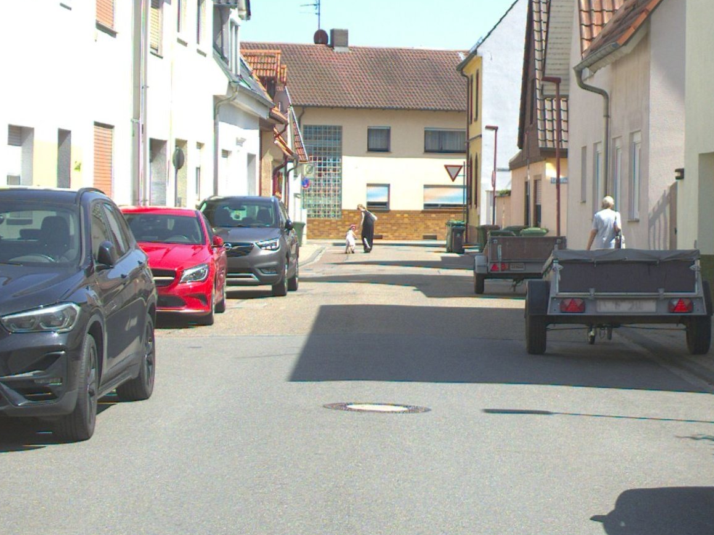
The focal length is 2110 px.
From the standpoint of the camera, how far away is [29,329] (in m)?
12.8

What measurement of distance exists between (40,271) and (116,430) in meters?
1.21

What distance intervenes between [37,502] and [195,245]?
593 inches

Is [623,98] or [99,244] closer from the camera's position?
[99,244]

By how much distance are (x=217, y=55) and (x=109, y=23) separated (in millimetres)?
12422

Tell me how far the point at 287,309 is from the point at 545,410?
13.6 meters

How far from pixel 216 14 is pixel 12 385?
105ft

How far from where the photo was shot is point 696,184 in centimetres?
3031

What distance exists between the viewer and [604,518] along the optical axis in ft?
33.9

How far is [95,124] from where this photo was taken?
3037 centimetres

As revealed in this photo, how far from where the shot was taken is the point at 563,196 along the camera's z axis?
53.6 metres

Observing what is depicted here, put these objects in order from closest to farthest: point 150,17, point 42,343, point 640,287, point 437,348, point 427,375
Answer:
1. point 42,343
2. point 427,375
3. point 640,287
4. point 437,348
5. point 150,17

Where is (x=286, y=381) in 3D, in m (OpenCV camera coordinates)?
(-0.59, 0.95, 17.78)

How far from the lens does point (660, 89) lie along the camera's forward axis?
113 ft

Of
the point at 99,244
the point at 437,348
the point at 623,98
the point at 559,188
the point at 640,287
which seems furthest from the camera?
the point at 559,188

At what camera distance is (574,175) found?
2107 inches

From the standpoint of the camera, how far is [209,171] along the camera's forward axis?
43.5 m

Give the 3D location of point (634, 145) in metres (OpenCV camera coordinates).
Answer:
(5.07, -2.21, 38.31)

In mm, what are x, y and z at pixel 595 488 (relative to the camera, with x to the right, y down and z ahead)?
(1298, 1198, 11474)

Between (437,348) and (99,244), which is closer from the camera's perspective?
(99,244)

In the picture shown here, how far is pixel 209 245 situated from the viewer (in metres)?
26.0

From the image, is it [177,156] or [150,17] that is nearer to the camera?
[150,17]

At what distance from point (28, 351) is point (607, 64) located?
1013 inches
